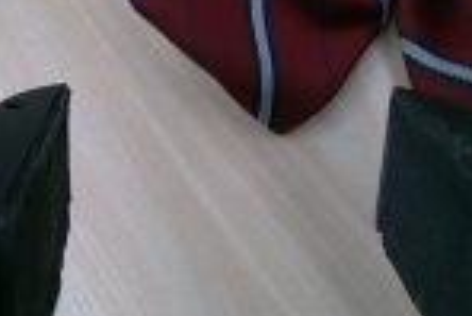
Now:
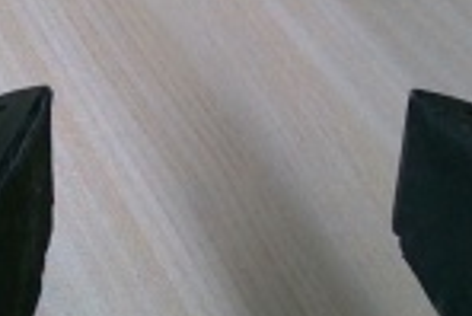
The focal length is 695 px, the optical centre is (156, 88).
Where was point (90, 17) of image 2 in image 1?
hidden
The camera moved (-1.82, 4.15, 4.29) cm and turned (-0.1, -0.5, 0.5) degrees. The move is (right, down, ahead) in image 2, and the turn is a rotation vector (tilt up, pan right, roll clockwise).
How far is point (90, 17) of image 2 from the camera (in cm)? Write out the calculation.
In image 1: hidden, so can't triangulate
Estimated depth ≈ 17.1 cm
